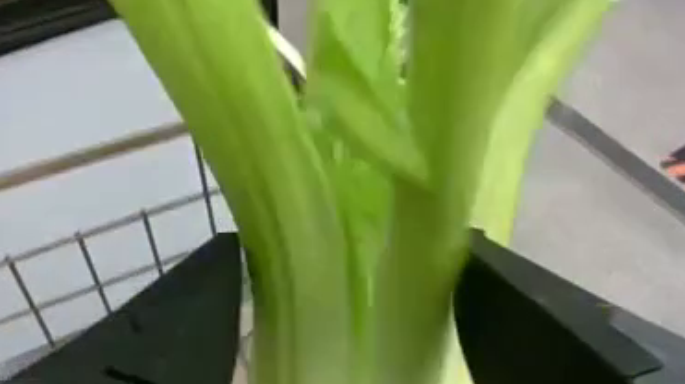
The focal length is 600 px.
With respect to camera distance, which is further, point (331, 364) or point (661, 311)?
point (661, 311)

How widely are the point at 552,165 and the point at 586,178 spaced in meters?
0.085

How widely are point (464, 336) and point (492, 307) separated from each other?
0.043ft

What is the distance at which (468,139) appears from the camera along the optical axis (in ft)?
0.303

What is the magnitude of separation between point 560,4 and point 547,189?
1.508 metres

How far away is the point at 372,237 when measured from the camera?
102mm

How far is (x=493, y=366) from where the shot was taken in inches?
3.54

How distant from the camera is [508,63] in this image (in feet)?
0.302

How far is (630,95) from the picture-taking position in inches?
70.66

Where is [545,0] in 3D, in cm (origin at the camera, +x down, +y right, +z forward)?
(-2.9, 3.1, 9.1)

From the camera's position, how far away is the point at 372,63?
0.093m

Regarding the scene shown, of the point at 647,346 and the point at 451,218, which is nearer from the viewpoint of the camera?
the point at 647,346

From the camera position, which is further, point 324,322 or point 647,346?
point 324,322

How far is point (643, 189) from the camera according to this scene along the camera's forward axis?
1.539m

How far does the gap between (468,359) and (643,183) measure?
5.345 ft

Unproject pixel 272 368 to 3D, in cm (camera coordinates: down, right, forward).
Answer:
(3.0, -1.2, 10.3)

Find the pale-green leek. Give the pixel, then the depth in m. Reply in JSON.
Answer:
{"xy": [344, 185], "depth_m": 0.099}

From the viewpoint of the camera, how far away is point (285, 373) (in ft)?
0.336
